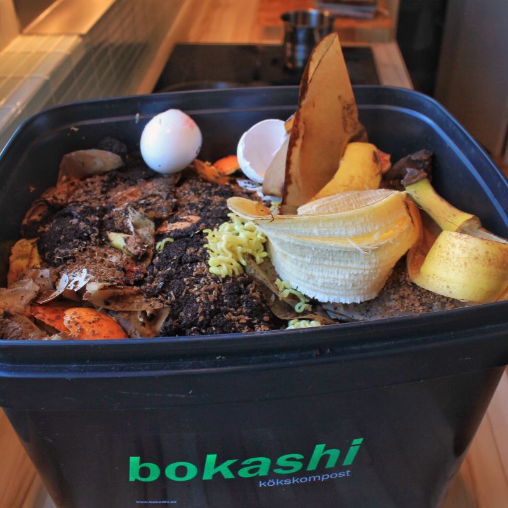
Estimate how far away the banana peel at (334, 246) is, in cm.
40.5
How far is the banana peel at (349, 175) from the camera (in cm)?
51.8
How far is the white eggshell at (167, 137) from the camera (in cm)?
55.7
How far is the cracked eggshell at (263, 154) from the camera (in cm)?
58.3
